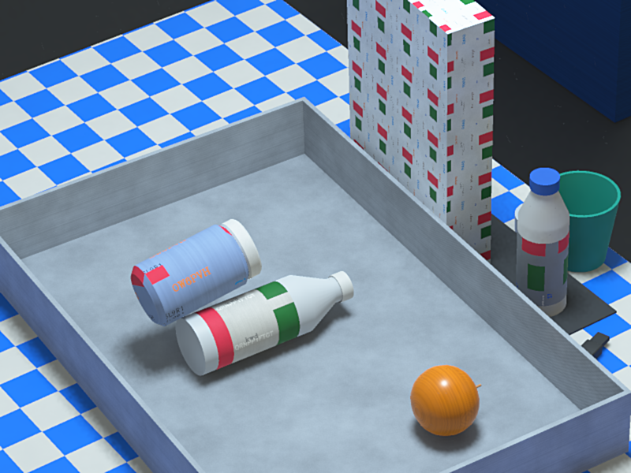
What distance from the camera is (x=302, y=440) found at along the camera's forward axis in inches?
99.62

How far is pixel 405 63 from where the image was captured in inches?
104.16

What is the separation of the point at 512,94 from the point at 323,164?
4.335 ft

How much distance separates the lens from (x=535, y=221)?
8.549ft

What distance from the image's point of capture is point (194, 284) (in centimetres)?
257.2

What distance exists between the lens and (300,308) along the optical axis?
2.619 metres

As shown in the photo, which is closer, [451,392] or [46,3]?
[451,392]

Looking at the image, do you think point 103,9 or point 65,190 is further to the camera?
point 103,9

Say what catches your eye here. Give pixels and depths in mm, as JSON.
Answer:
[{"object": "cup", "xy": [588, 217], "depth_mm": 2673}, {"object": "bottle", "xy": [258, 319], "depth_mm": 2599}]

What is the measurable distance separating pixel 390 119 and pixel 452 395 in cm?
36.5

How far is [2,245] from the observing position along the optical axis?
267.5 cm

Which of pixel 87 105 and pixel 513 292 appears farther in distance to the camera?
pixel 87 105

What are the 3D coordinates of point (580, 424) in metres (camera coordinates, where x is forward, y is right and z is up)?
(2.447, 0.249, -0.177)

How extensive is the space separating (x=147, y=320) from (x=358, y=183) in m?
0.296

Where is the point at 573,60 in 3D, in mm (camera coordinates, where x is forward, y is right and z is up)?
(4114, 407, 278)

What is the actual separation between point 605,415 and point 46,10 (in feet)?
7.023

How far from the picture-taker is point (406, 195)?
2.729 metres

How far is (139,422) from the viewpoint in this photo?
8.162ft
